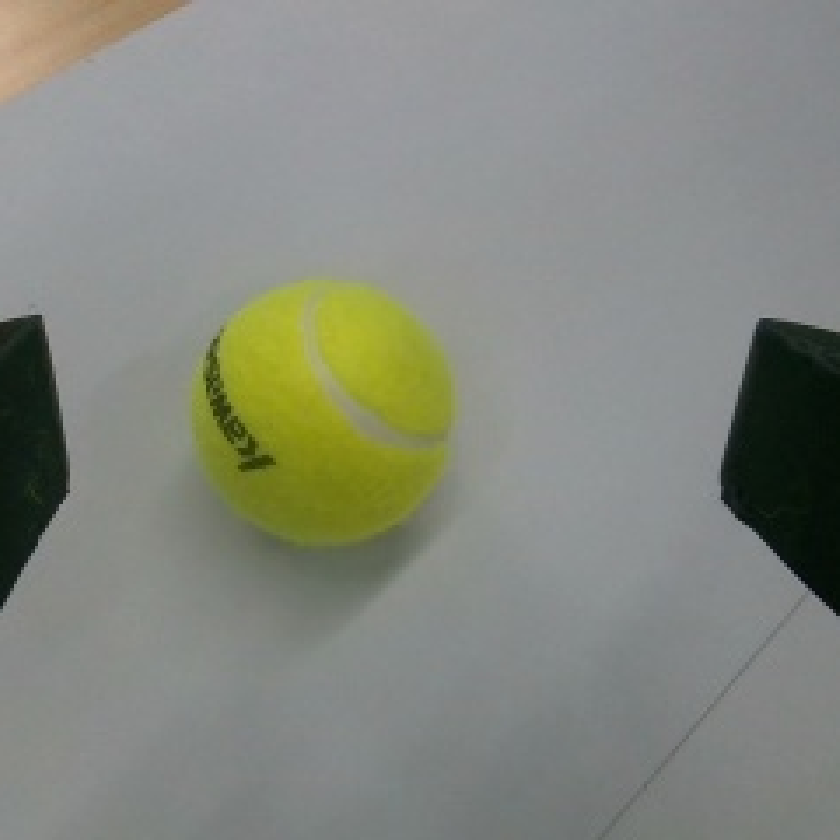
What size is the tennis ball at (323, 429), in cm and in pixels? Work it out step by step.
Physical size ≈ 6.2 cm
Opposite edges: (323, 281), (323, 544)
Apparent size = 544 - 281 = 263 px
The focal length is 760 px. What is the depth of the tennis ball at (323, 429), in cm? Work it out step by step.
Depth = focal length × physical size / apparent size = 760 × 6.2 / 263 = 17.9 cm
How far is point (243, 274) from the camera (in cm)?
24.8
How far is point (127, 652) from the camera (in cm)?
19.8
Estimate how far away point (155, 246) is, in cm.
25.0
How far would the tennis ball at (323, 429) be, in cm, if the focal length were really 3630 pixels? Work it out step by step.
Depth = focal length × physical size / apparent size = 3630 × 6.2 / 263 = 85.6 cm
